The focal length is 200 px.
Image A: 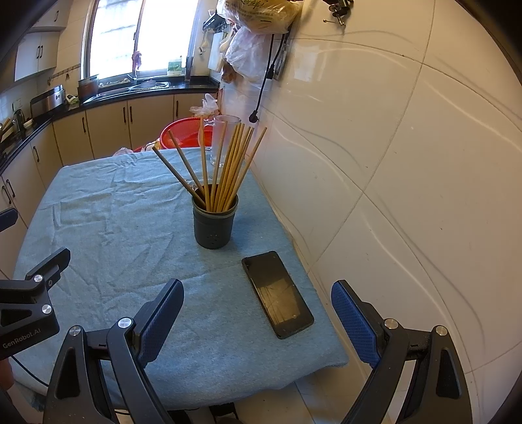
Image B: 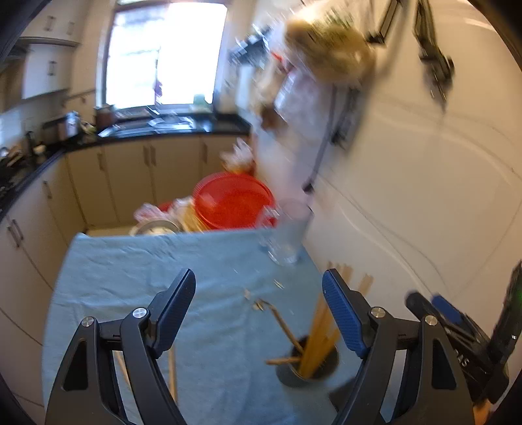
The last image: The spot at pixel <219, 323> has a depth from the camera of 35.4 cm.
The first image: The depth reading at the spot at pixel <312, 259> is 56.9 cm.
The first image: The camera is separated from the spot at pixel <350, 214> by 41.3 cm.
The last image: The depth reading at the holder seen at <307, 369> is 25.5 cm.
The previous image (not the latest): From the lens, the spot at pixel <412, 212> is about 27.1 cm away.
